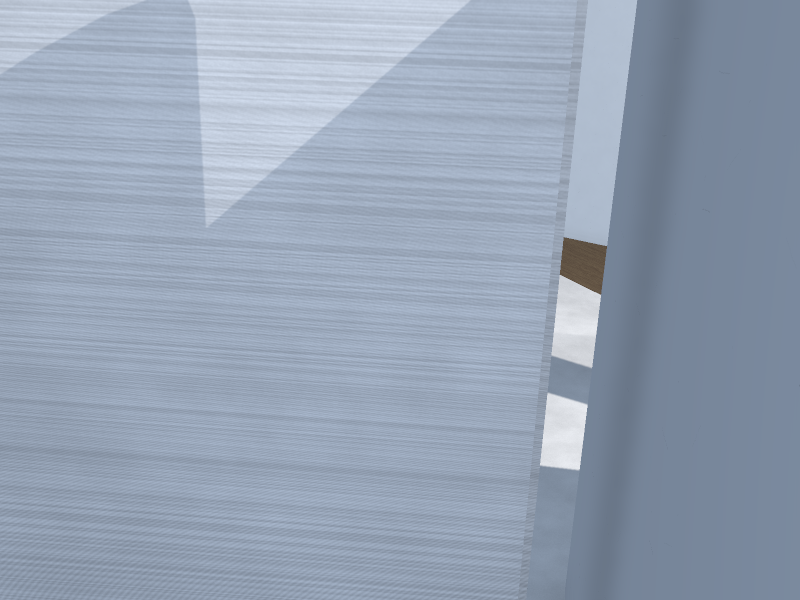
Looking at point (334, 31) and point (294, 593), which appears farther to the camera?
point (294, 593)

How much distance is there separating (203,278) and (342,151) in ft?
0.198

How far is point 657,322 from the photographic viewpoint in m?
0.253

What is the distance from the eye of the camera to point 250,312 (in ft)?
0.911

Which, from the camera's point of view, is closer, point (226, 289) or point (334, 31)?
point (334, 31)

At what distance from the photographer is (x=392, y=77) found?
0.815 ft

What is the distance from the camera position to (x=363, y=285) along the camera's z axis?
0.892 ft

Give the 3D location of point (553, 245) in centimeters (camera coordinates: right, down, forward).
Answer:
(4.7, -1.7, 26.8)

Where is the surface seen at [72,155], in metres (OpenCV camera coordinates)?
(-0.098, -0.043, 0.263)

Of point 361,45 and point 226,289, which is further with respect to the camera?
point 226,289

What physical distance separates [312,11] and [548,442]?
0.530m

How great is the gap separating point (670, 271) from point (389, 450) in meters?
0.110

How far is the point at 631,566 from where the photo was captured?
0.260 metres

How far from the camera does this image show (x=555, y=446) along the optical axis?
27.92 inches

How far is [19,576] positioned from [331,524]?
0.392 feet

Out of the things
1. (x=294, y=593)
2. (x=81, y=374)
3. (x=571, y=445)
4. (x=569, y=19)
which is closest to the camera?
(x=569, y=19)

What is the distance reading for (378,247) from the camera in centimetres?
26.7

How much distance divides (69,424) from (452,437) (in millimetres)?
129

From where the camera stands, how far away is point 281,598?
318 millimetres

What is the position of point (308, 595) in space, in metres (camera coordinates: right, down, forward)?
(-0.033, 0.106, 0.316)

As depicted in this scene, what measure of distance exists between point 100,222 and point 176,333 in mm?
42

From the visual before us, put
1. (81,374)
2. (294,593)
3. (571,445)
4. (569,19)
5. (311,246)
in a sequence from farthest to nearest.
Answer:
(571,445), (294,593), (81,374), (311,246), (569,19)

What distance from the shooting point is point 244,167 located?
0.261m
